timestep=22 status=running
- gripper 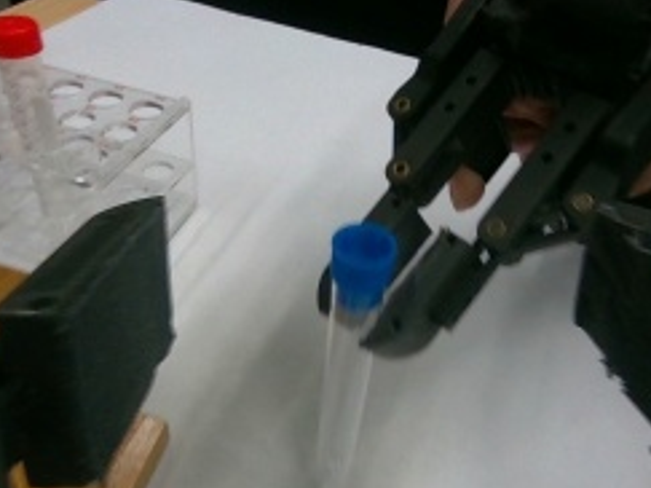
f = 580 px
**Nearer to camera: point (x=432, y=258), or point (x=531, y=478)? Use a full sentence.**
When point (x=432, y=258) and point (x=531, y=478) are compared by distance to the camera, the closer is point (x=432, y=258).

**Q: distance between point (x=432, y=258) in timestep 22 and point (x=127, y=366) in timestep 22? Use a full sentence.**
Point (x=432, y=258) in timestep 22 and point (x=127, y=366) in timestep 22 sit about 9.3 centimeters from each other.

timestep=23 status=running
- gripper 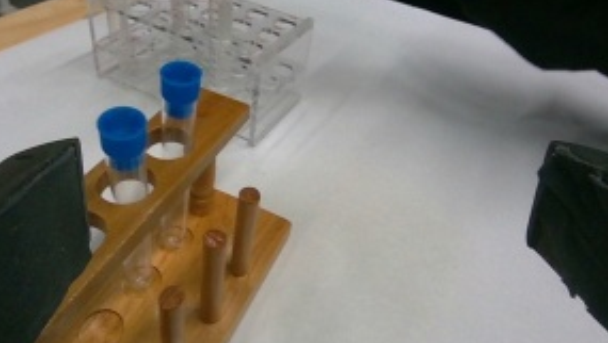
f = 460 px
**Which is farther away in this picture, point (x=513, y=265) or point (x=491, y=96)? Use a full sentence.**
Between point (x=513, y=265) and point (x=491, y=96), the object deeper in the scene is point (x=491, y=96).

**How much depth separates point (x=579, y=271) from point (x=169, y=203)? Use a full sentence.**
The front-to-back separation from point (x=579, y=271) back to point (x=169, y=203) is 10.0 centimeters.

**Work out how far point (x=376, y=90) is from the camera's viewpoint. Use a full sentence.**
Point (x=376, y=90) is at a depth of 41.9 centimeters.

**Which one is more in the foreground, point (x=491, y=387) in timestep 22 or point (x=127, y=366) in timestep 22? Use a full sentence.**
Point (x=491, y=387) in timestep 22 and point (x=127, y=366) in timestep 22 differ in depth, and the closer of them is point (x=127, y=366) in timestep 22.

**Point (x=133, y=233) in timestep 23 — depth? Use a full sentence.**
The image puts point (x=133, y=233) in timestep 23 at a depth of 16.2 centimeters.

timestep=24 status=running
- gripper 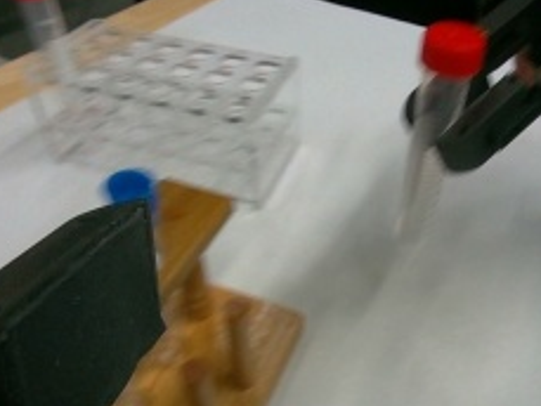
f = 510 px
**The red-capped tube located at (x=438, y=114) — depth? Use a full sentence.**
The red-capped tube located at (x=438, y=114) sits 17.5 centimeters from the camera.

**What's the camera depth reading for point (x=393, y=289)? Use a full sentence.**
Looking through the camera, point (x=393, y=289) is about 29.0 centimeters away.

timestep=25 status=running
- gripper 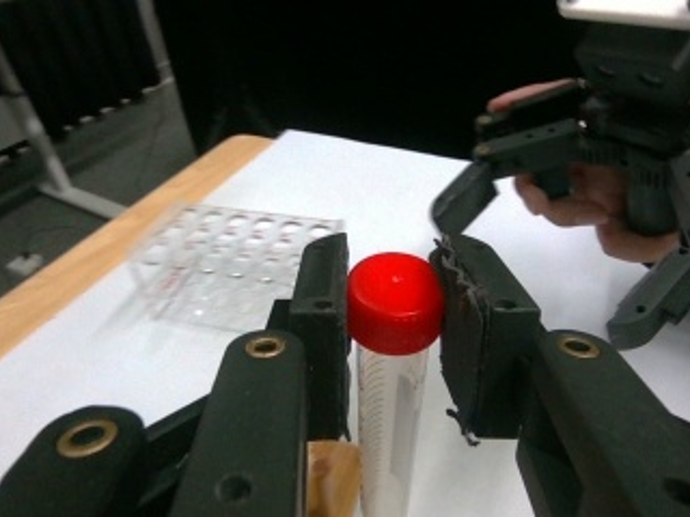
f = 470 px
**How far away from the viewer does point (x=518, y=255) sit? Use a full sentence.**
The range from the camera to point (x=518, y=255) is 44.3 centimeters.

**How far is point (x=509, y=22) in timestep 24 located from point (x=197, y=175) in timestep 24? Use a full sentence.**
The distance from point (x=509, y=22) in timestep 24 to point (x=197, y=175) in timestep 24 is 22.6 centimeters.

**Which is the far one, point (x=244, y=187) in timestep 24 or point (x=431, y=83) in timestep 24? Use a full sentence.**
Of point (x=244, y=187) in timestep 24 and point (x=431, y=83) in timestep 24, the camera is farther from point (x=244, y=187) in timestep 24.

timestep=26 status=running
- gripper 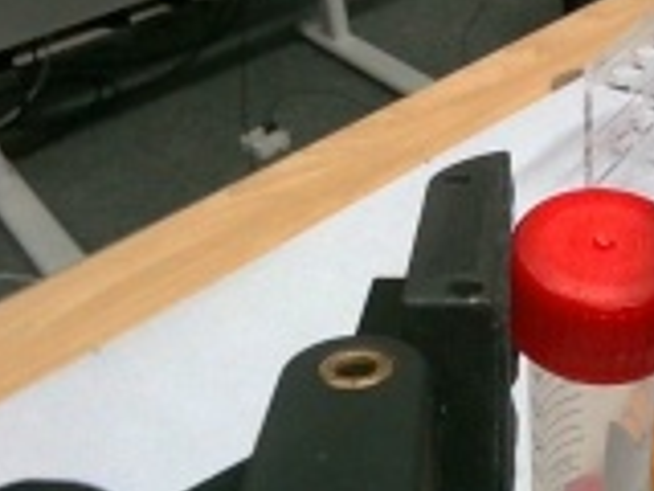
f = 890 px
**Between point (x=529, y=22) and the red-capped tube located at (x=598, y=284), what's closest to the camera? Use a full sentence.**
Out of point (x=529, y=22) and the red-capped tube located at (x=598, y=284), closest to the camera is the red-capped tube located at (x=598, y=284).

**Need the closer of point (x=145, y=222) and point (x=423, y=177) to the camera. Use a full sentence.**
Comparing how far point (x=145, y=222) and point (x=423, y=177) are from the camera, the nearer is point (x=423, y=177).

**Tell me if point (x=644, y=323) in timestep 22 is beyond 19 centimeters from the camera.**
nope

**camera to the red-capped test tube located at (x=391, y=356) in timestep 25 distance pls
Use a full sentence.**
Measured from the camera, the red-capped test tube located at (x=391, y=356) in timestep 25 is 9.7 centimeters away.

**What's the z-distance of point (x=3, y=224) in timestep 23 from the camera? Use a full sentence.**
As far as I can tell, point (x=3, y=224) in timestep 23 is 6.2 centimeters from the camera.

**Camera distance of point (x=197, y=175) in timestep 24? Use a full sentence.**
Measured from the camera, point (x=197, y=175) in timestep 24 is 35.8 centimeters away.

